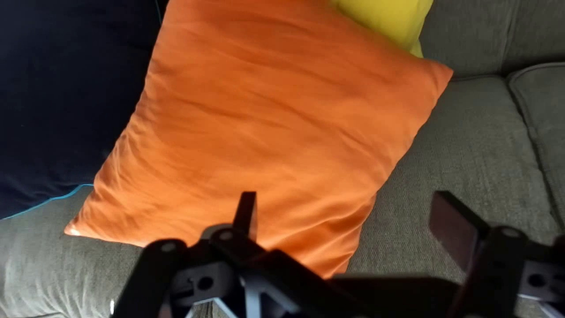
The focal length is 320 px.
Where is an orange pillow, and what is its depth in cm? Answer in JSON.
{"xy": [287, 102], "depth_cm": 34.1}
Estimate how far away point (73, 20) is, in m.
0.470
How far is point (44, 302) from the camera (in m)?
0.631
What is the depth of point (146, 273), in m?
0.094
